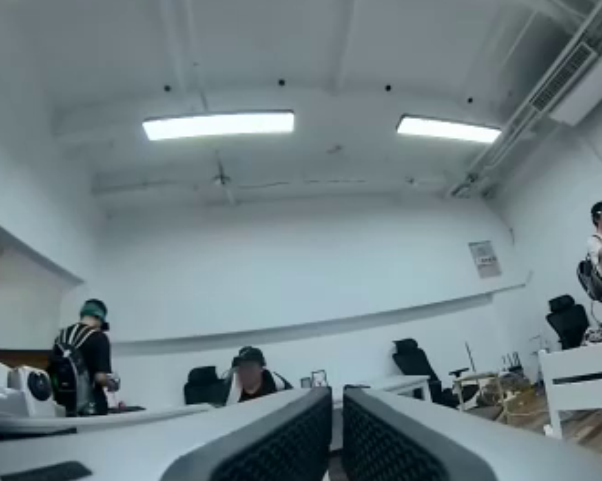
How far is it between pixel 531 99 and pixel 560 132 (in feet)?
3.20

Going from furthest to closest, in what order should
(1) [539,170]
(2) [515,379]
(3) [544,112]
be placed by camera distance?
1. (1) [539,170]
2. (2) [515,379]
3. (3) [544,112]

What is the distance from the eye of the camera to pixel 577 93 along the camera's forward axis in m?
1.70

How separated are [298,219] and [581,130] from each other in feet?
11.91

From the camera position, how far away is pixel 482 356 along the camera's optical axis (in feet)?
9.14

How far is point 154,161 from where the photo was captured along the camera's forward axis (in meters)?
2.86

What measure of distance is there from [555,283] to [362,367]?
2793mm

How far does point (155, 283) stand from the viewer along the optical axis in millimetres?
2884

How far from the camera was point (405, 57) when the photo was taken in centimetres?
214.0

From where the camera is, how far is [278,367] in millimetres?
2696

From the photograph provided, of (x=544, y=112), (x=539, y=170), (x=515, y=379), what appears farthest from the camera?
(x=539, y=170)

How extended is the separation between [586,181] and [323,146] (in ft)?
10.37

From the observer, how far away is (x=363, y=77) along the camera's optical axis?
7.649ft

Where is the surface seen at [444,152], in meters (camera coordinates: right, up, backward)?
(1.853, 1.187, -3.207)

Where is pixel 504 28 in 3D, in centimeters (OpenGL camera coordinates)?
(181.2, 203.0, -175.5)

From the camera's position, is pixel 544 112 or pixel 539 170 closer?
pixel 544 112

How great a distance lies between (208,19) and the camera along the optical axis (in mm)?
1763

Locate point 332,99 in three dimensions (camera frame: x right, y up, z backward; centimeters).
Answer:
(28.4, 138.6, -250.4)

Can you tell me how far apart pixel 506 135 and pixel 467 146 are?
20.62 inches

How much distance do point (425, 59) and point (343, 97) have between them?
878 millimetres

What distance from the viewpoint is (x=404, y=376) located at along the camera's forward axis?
7.685ft

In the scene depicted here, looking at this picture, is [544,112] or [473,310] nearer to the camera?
[544,112]
